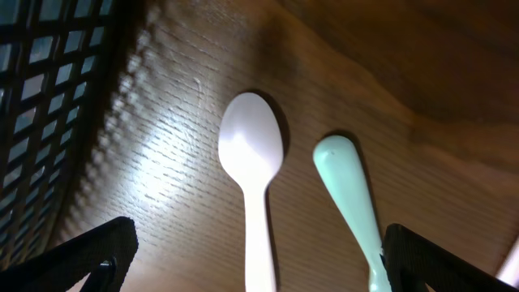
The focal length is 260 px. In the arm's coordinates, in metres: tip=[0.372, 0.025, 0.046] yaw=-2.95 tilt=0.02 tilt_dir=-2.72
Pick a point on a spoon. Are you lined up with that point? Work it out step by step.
Spoon: pixel (249, 139)
Spot straight below the gripper: (255, 166)
Offset right in the picture: about -0.003 m
Offset up in the picture: about 0.017 m
Picture right, in the arm's axes = (cos(yaw), sin(yaw)) = (cos(-2.95), sin(-2.95)) = (-0.982, -0.190)
Picture up, in the arm's axes = (-sin(yaw), cos(yaw)) = (0.190, -0.982)
Move = offset right * picture right + offset up * picture up = -0.003 * (-0.982, -0.190) + 0.017 * (0.190, -0.982) = (0.006, -0.016) m
Goal = tip + move = (0.372, 0.025) + (0.006, -0.016) = (0.378, 0.009) m
Distance to move = sqrt(0.006^2 + (-0.016)^2) = 0.017 m
Lined up (within 0.02 m)? 0.017 < 0.02, so yes
